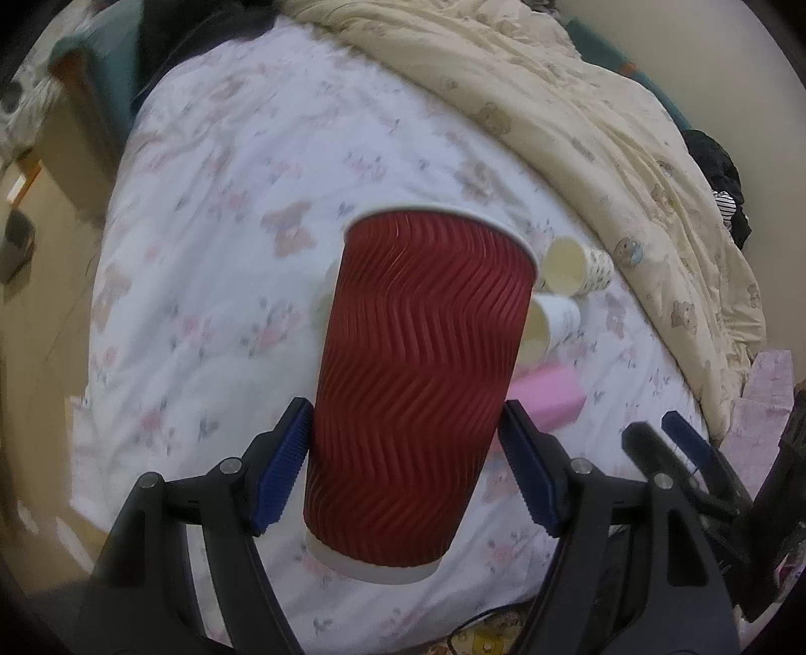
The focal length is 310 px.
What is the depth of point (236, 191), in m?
0.271
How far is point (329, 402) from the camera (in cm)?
9.7
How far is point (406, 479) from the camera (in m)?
0.087
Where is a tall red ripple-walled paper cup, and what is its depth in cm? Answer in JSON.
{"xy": [418, 383], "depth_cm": 8.8}
